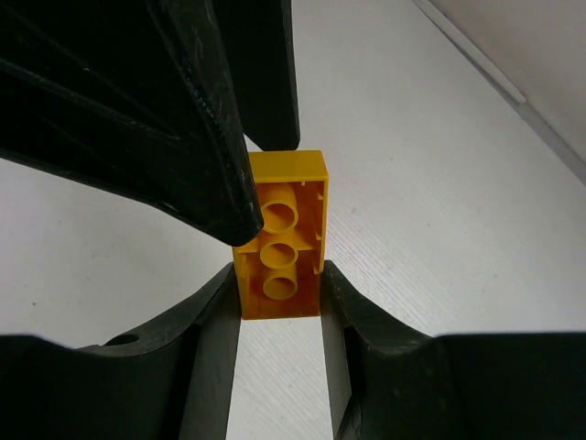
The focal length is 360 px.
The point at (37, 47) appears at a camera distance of 7 cm.
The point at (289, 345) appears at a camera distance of 33 cm.
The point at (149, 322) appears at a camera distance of 9 cm.
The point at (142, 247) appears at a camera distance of 33 cm.
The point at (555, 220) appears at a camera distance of 38 cm.
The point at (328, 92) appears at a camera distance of 37 cm.
